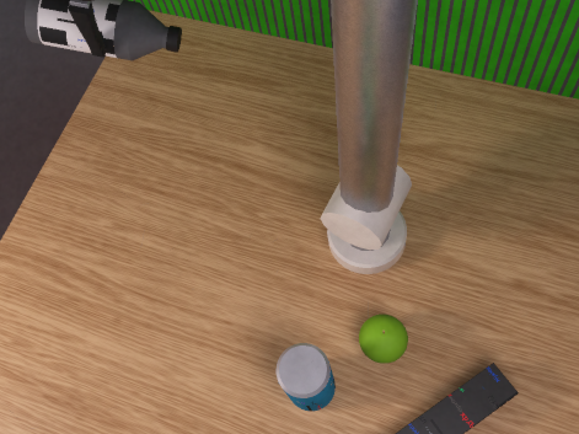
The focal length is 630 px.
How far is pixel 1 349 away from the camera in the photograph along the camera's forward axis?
0.947m

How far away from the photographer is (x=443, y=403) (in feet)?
2.647

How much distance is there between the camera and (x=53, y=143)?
2.100m

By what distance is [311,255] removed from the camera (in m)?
0.953

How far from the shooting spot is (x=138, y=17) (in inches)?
28.89

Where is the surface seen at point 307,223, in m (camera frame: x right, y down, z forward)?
(0.028, 0.010, 0.975)

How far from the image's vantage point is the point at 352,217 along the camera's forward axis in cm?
78.4

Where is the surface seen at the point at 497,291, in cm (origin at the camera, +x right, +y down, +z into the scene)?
(29.2, 10.6, 89.7)

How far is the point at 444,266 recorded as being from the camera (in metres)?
0.921

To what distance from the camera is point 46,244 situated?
101.4cm

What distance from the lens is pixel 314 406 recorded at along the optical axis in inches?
32.17
